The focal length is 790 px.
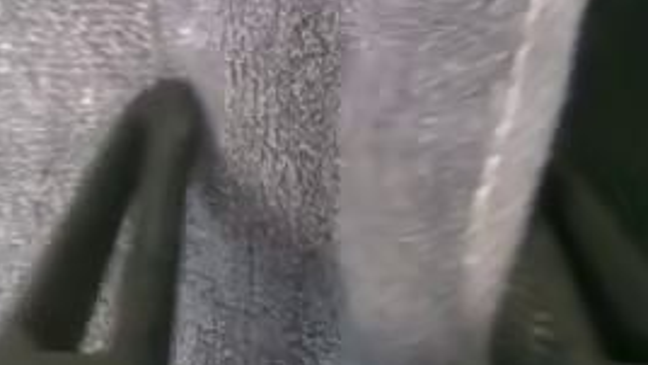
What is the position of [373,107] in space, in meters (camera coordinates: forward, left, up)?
(0.119, -0.007, 0.011)

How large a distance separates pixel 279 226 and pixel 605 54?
0.186 ft

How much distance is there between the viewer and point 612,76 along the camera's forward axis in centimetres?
12.1

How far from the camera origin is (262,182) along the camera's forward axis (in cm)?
12.7

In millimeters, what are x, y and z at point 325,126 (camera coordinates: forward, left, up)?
(123, 0, 9)

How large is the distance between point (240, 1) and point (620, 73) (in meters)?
0.058

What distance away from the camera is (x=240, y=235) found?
0.427 feet

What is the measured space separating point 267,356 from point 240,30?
0.182 feet

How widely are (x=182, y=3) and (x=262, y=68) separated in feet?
0.053

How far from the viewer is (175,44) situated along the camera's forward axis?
123 millimetres

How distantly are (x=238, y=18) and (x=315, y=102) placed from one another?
0.018 metres

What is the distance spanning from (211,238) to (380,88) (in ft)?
0.124

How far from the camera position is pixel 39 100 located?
12.6 cm

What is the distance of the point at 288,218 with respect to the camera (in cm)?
12.8

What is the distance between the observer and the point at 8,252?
134 mm

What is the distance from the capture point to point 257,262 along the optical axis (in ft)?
0.431

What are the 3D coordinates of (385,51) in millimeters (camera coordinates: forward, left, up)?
(116, -9, 19)

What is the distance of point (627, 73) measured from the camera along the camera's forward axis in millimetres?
121
